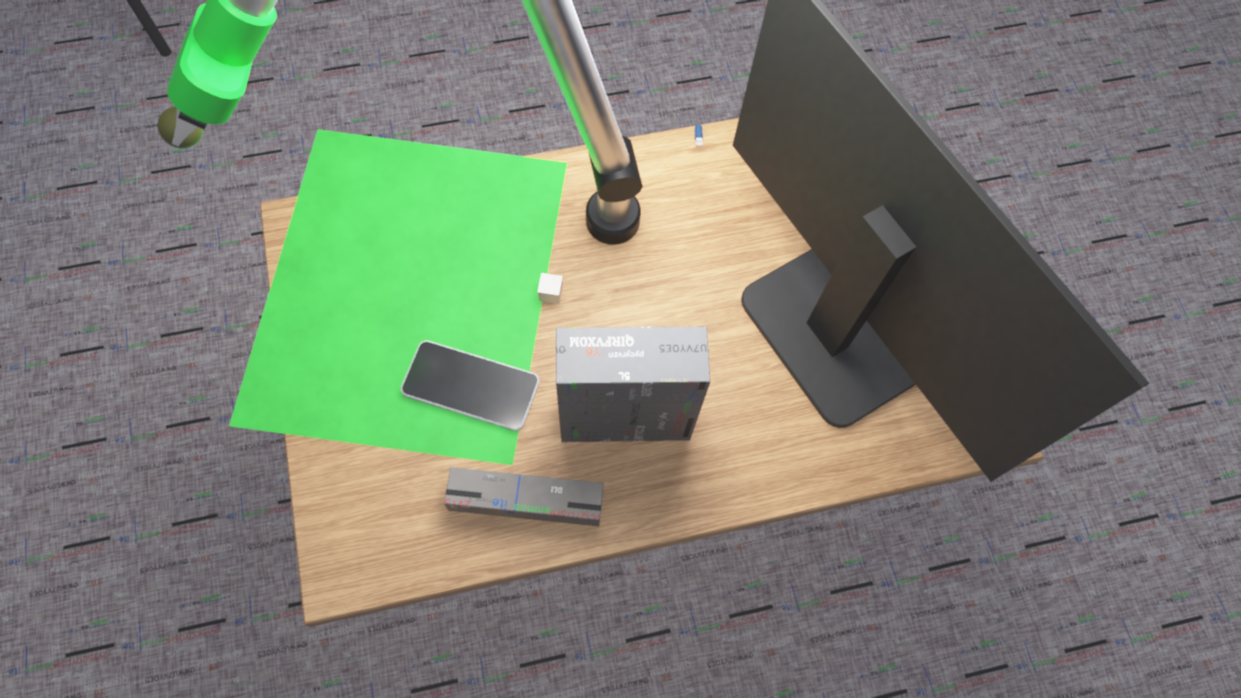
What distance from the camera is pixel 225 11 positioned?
0.806m

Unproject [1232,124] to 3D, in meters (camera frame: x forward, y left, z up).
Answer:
(2.454, -1.562, 0.573)

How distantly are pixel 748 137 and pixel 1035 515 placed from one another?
1.313m

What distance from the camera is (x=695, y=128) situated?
1.318m

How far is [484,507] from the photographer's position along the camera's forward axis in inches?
42.80

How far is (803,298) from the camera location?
48.32 inches

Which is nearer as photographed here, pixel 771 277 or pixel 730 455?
pixel 730 455

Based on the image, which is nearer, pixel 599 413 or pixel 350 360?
pixel 599 413

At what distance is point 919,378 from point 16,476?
1.877 metres

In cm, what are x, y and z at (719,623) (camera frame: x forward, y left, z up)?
(195.7, -20.1, -55.8)

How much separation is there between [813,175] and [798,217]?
89 mm

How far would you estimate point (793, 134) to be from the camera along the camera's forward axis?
3.476 feet

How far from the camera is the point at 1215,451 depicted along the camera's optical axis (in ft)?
6.978

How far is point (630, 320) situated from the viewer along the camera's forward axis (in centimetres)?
122.0

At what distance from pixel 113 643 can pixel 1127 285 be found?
7.713ft

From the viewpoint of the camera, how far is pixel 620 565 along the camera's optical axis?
1.994m

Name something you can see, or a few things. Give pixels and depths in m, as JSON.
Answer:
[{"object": "block", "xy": [550, 288], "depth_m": 1.203}, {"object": "phone", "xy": [471, 385], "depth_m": 1.171}]
